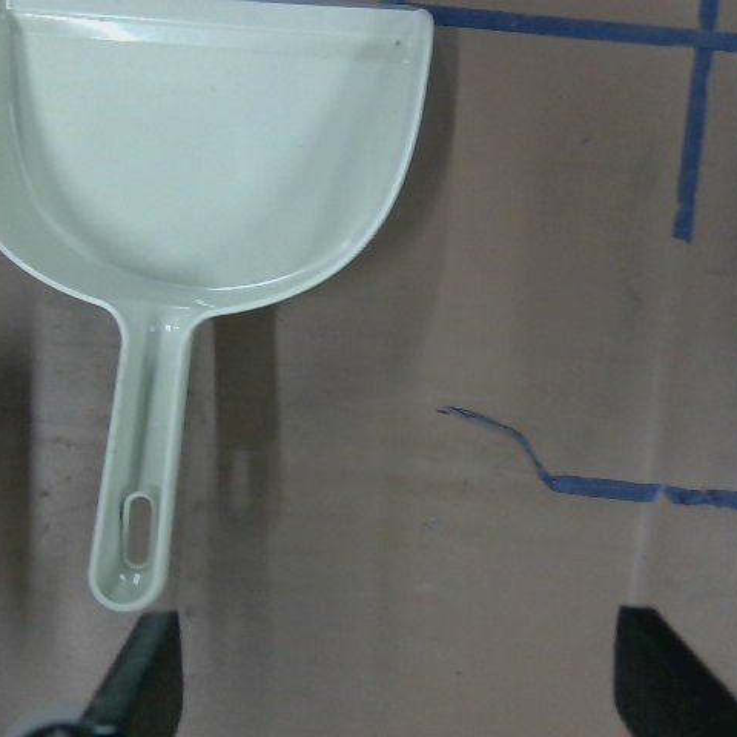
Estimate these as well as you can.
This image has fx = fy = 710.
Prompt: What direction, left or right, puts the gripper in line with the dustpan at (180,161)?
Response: left

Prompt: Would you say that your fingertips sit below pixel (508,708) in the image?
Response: no

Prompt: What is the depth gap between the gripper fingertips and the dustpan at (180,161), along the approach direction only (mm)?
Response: 235 mm

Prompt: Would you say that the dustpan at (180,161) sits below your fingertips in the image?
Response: no

